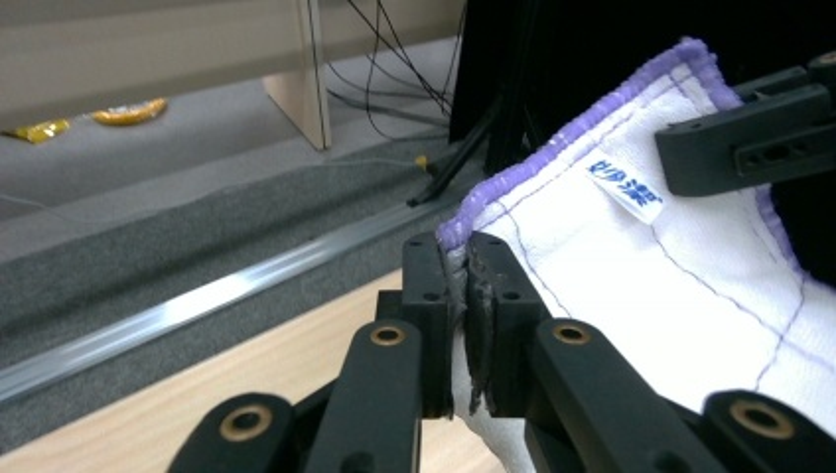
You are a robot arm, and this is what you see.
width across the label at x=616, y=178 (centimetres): 1.2
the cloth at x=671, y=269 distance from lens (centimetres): 14.2
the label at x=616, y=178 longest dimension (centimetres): 2.6
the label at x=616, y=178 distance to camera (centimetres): 13.4
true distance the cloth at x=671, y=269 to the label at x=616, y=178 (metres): 0.037
